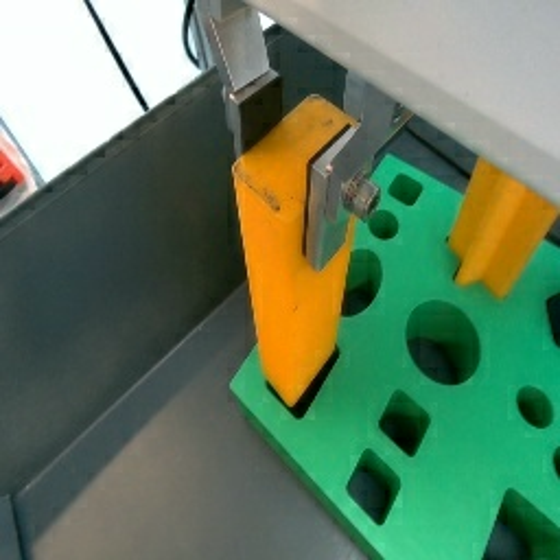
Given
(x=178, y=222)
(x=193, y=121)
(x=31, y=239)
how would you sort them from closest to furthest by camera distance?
(x=31, y=239) < (x=193, y=121) < (x=178, y=222)

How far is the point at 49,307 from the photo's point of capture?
251mm

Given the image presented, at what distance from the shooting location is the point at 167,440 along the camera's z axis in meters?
0.292

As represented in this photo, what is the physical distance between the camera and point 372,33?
7.1cm

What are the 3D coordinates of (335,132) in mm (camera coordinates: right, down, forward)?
(27, -48, 146)

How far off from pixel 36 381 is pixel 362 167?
272mm

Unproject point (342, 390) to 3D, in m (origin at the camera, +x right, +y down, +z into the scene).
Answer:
(0.049, 0.059, 0.245)

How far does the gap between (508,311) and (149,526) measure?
0.302 meters

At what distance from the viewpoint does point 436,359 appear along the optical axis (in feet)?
0.965

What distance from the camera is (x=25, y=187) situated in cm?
25.3

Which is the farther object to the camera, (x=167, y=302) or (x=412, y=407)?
(x=167, y=302)

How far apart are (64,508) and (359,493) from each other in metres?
0.238

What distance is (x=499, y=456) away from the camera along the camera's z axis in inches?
8.49

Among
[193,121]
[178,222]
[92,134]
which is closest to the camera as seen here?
[193,121]

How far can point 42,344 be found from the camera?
25.7 centimetres

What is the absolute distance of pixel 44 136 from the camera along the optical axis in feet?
0.942

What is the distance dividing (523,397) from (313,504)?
163 mm

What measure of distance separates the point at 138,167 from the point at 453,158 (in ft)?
1.093

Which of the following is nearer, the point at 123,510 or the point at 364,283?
the point at 123,510

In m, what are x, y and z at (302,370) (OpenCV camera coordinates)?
(0.020, 0.046, 0.230)

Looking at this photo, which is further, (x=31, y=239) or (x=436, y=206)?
(x=436, y=206)

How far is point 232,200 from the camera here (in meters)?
0.311

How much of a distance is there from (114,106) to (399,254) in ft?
0.893
